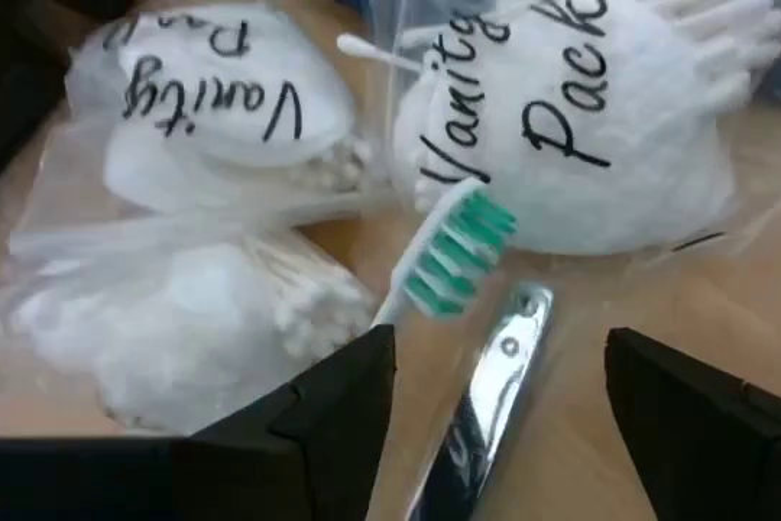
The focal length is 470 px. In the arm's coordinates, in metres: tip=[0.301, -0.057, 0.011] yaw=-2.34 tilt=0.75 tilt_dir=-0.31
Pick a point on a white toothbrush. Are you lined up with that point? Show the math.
White toothbrush: pixel (449, 262)
Going straight down, the gripper lands at: (511, 346)
Gap right in the picture ≈ -0.005 m
Gap up in the picture ≈ 0.015 m
Picture right, in the arm's axes = (cos(yaw), sin(yaw)) = (cos(-2.34), sin(-2.34)) = (-0.696, -0.718)
Picture up, in the arm's axes = (-sin(yaw), cos(yaw)) = (0.718, -0.696)
Move = gap right × picture right + gap up × picture up = -0.005 × (-0.696, -0.718) + 0.015 × (0.718, -0.696) = (0.014, -0.007) m
Goal = tip + move = (0.301, -0.057) + (0.014, -0.007) = (0.315, -0.064) m
Distance to move = √(0.014² + (-0.007)²) = 0.016 m
Lined up (within 0.02 m)? 0.016 < 0.02, so yes
